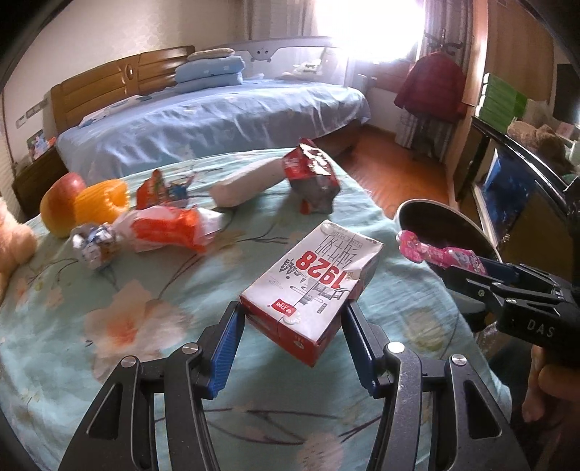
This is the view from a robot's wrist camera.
The floral bedsheet at (x=109, y=326) sits 129 mm from the camera.
Of the pair the orange wrapper at (x=170, y=232) and the red snack bag at (x=312, y=174), the one farther out is the red snack bag.
In the real scene, the pouch at (x=439, y=255) and pixel (x=214, y=129) are separated by 547 mm, point to point.
Between the bin at (x=435, y=221) and the white pack at (x=247, y=185), the lens is nearest to the white pack.
Between the orange cup at (x=103, y=199) and pixel (x=317, y=384), the one closer to the camera is pixel (x=317, y=384).
As far as I can tell, the pouch at (x=439, y=255) is 147 mm from the camera.
From the viewpoint of this photo, pixel (x=264, y=270) is 180 mm away.
The blue bed at (x=218, y=120) is at a depth of 482 mm.
